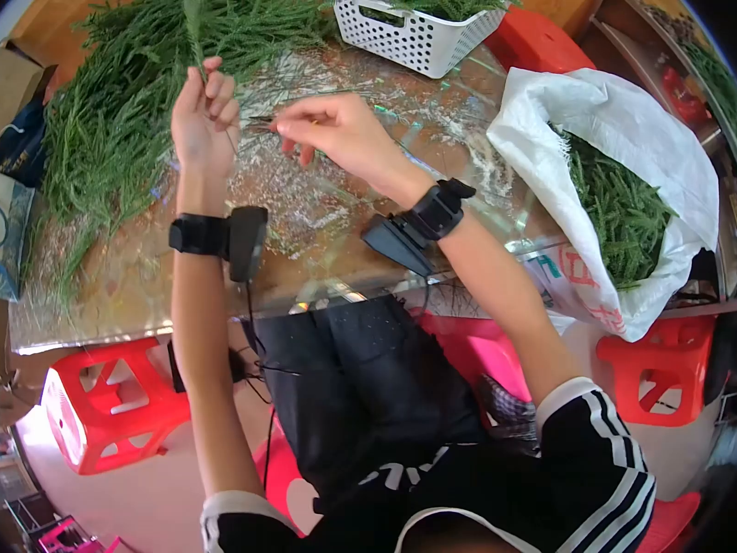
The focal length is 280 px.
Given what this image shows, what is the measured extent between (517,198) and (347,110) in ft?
0.743

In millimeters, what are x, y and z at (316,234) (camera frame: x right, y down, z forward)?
(-54, -45, 293)

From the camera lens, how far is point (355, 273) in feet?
0.963

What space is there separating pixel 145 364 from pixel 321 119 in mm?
873

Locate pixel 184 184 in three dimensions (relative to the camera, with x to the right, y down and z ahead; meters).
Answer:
(-0.158, -0.080, 0.197)

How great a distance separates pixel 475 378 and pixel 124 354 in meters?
1.022

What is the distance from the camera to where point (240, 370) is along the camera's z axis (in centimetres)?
77.3

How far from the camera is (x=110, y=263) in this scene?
0.956 feet

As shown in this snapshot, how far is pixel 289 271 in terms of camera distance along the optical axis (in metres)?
0.291

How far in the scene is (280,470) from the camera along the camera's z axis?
412 mm

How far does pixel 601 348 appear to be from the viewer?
74.0 centimetres

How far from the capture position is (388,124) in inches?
12.51

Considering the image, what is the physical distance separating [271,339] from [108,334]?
27.2 centimetres

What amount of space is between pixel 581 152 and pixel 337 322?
0.553 meters

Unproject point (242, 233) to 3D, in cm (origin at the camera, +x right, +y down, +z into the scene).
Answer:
(-11.3, -3.9, 23.4)

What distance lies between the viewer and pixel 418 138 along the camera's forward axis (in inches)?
12.10

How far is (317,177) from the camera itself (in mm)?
301

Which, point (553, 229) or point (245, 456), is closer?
point (245, 456)

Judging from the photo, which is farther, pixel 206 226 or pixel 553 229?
pixel 553 229

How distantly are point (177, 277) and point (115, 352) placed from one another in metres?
0.857
